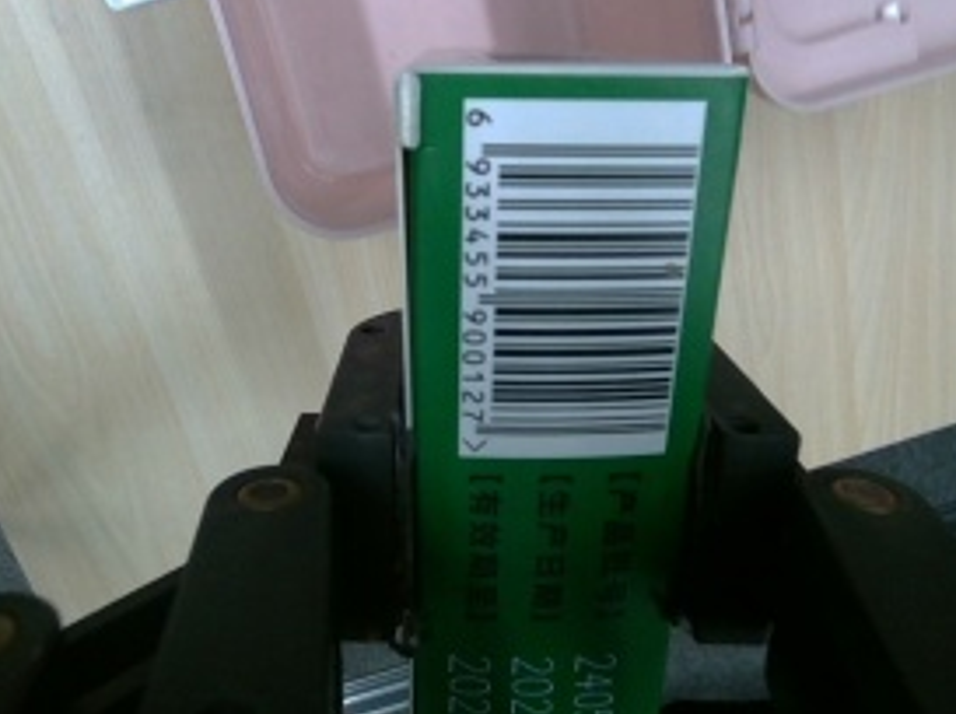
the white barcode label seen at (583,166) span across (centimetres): 2
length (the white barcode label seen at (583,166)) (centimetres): 3
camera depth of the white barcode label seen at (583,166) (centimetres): 7
